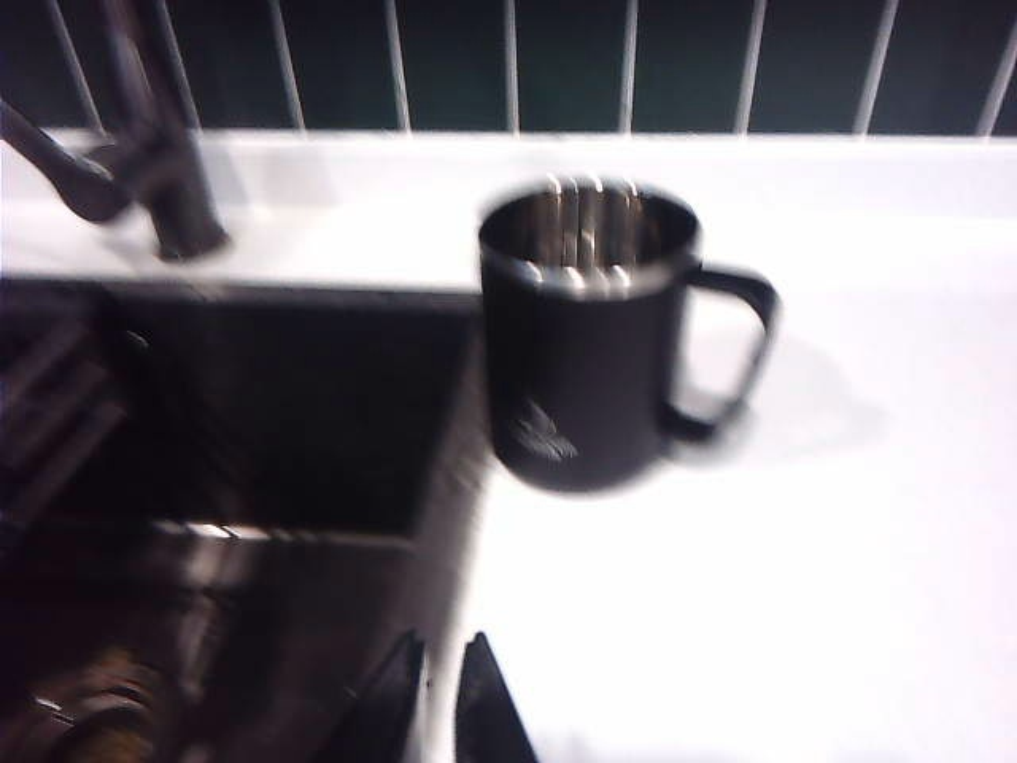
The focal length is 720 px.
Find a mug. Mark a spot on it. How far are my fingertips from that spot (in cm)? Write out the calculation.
Where the fingertips would meet: at (450, 660), depth ≈ 9.6 cm
Mug: at (585, 336), depth ≈ 25.3 cm
Forward = object depth - fingertip depth = 25.3 - 9.6 = 15.7 cm
Right of the fingertips ≈ 3.3 cm
Down from the fingertips ≈ -5.2 cm
Total distance = sqrt(forward^2 + right^2 + down^2) = sqrt(15.7^2 + 3.3^2 + (-5.2)^2) = 16.9 cm
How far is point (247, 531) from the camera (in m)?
0.541
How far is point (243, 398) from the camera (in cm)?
47.2
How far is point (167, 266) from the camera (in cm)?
47.6
